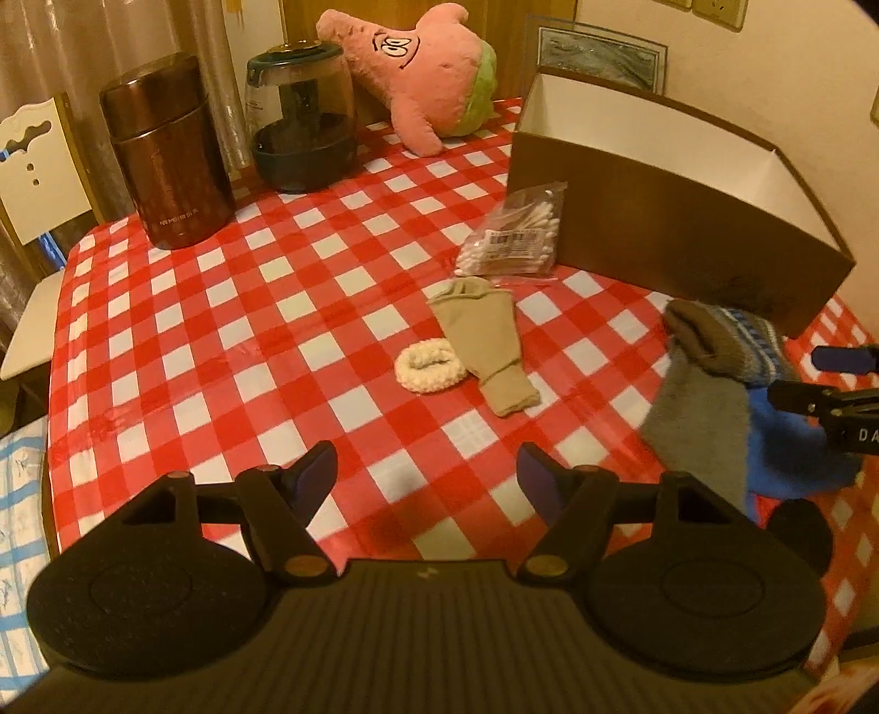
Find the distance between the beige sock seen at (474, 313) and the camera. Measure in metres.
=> 0.279 m
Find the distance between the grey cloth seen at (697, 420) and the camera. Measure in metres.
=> 0.228 m
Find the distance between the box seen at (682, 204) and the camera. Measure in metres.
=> 0.253 m
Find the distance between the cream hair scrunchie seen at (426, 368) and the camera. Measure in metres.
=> 0.278 m
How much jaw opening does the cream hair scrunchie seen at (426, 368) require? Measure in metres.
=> 0.044 m
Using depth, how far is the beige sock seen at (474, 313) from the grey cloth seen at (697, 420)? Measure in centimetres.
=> 17.2 cm
